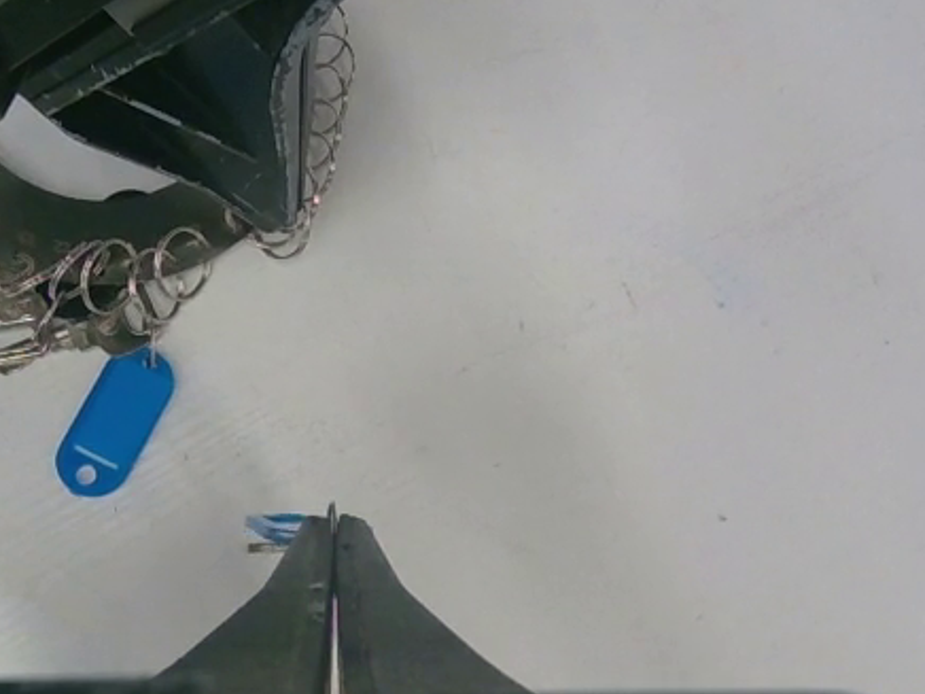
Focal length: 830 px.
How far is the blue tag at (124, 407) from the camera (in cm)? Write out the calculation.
Actual size ≈ 4.6 cm
Edge pixels: (76, 495), (151, 359)
Size in pixels = √((151 − 76)² + (495 − 359)²) = 155 px
Depth = focal length × actual size / size in pixels = 830 × 4.6 / 155 = 24.6 cm
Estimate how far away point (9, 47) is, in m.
0.17
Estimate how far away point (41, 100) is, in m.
0.18
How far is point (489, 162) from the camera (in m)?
0.29
